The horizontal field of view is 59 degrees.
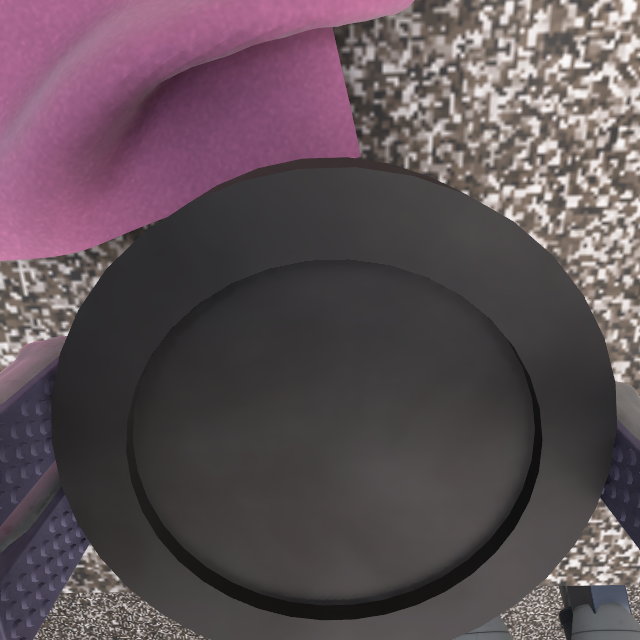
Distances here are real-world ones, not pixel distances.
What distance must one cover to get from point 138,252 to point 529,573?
0.103m

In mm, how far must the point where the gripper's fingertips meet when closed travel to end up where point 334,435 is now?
19

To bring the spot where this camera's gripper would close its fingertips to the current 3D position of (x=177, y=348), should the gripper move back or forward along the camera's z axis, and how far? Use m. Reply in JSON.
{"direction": "back", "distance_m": 0.025}

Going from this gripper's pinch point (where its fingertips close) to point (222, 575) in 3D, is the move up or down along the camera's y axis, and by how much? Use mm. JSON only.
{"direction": "down", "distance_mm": 31}

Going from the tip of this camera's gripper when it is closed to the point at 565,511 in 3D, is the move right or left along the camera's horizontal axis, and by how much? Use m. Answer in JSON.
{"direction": "right", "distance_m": 0.047}

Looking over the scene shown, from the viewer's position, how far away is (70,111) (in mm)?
172

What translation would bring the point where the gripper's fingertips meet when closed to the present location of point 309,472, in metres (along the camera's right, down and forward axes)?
(-0.005, 0.006, -0.016)

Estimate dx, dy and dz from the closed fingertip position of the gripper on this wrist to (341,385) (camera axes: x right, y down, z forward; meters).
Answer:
(0.001, -0.012, -0.022)

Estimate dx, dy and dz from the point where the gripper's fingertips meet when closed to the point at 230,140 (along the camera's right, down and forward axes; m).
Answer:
(-0.034, -0.087, 0.064)

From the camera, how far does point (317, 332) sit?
10.5 cm

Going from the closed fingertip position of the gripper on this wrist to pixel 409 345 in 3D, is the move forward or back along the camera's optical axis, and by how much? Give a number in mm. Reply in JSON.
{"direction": "back", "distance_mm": 25}

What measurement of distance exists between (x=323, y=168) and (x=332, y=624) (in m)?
0.096

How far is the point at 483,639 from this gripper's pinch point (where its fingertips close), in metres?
0.647

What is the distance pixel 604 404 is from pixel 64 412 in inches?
4.04

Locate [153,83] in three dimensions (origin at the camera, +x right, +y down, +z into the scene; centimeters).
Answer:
(-5.0, -7.1, 17.0)

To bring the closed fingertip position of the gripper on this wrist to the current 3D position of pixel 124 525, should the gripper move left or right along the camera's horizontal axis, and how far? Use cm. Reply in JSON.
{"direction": "left", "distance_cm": 4.3}

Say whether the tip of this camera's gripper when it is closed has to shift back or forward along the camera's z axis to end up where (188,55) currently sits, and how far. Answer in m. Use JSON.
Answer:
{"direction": "forward", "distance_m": 0.034}

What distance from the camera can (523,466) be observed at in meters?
0.114

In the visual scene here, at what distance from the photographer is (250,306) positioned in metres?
0.103

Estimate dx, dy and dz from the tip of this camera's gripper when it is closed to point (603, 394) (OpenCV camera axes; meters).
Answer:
(0.051, -0.011, -0.024)
